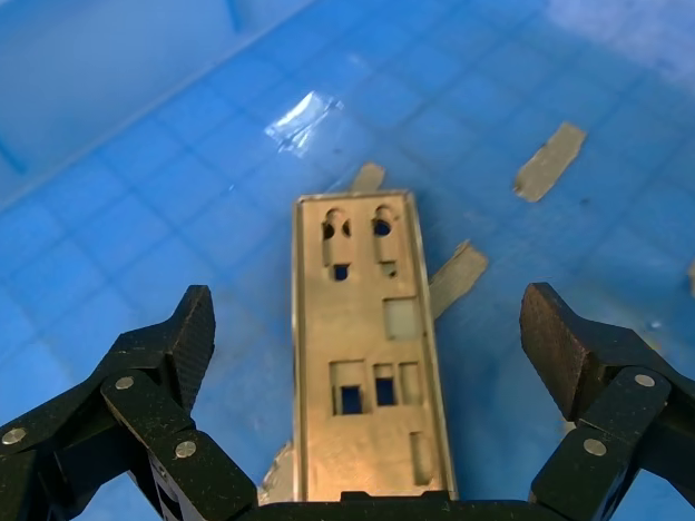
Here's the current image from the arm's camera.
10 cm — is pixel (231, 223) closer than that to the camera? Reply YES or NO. NO.
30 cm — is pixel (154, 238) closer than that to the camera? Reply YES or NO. YES.
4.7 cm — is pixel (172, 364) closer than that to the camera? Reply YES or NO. NO.
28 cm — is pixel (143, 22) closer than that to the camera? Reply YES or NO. YES.
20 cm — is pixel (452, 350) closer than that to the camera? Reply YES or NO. YES.
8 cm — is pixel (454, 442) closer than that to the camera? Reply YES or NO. NO.
